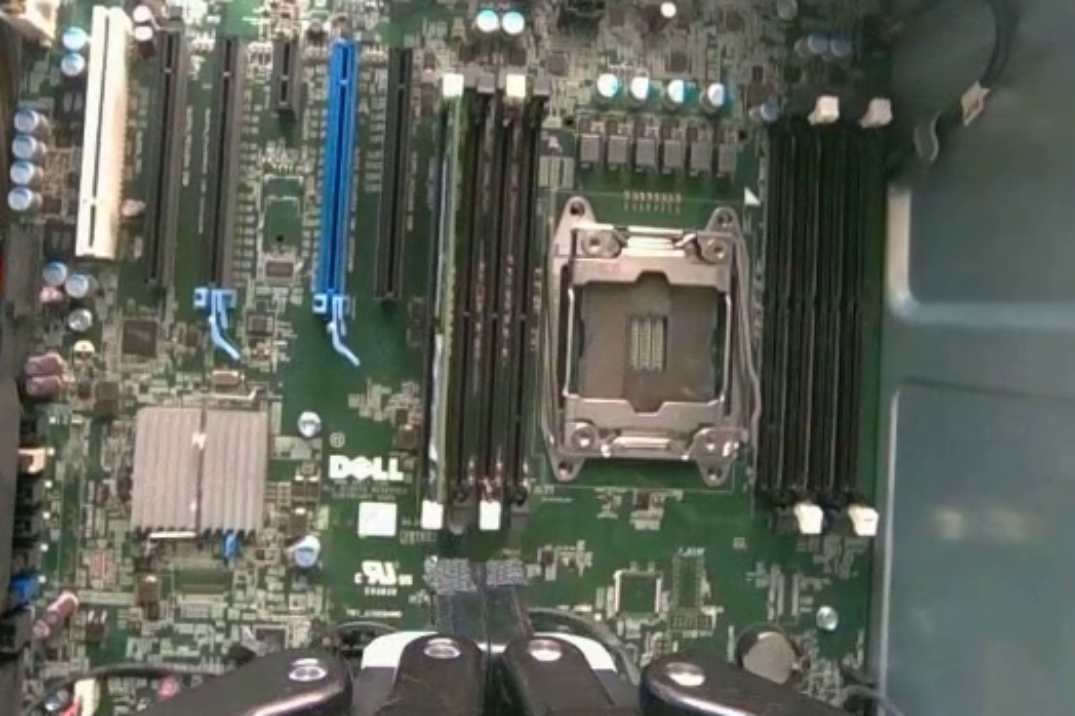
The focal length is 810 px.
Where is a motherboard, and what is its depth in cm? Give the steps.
Pixel: (403, 224)
Edge pixels: (39, 290), (876, 312)
Size in the image = √((876 - 39)² + (312 - 290)²) = 837 px
Actual size ≈ 30.6 cm
Distance = focal length × actual size / size in the image = 810 × 30.6 / 837 = 29.6 cm
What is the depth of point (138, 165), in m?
0.291
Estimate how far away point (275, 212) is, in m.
0.294
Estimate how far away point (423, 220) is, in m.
0.298
